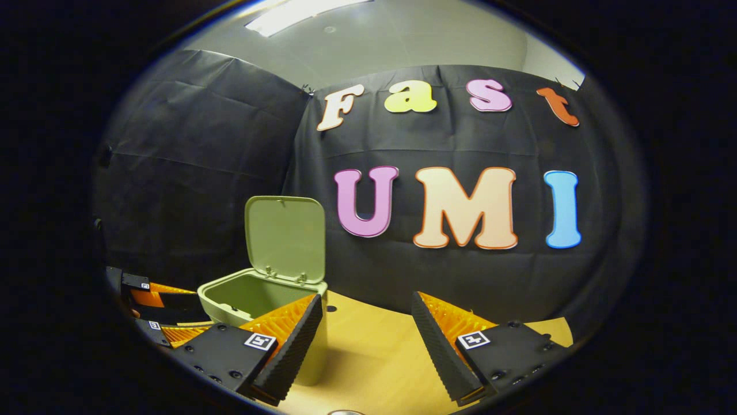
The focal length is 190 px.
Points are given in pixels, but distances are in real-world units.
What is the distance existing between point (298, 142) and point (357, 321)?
1103 millimetres

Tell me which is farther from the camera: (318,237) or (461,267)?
(461,267)

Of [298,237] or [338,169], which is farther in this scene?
[338,169]

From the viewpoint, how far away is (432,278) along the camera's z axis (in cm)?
60.1

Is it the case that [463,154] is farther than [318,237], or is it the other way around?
[463,154]

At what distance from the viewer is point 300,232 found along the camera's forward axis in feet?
1.165

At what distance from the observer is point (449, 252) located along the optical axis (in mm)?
583

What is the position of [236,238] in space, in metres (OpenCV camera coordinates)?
(-0.628, 0.138, 0.707)

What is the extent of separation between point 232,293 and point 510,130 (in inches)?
40.98

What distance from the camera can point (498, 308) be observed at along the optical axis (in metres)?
0.450

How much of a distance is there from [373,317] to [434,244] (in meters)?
0.391

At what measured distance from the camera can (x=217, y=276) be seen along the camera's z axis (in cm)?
64.2

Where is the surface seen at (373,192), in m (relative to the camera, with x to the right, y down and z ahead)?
(0.022, -0.095, 0.746)

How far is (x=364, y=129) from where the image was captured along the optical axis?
0.814 metres

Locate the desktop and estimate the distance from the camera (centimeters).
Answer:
(369,351), 39.1 centimeters

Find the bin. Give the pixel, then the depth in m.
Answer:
[256, 302], 0.337 m

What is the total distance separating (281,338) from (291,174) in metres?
1.068

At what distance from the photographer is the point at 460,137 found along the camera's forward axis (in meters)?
0.596

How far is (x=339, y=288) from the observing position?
79.8 cm
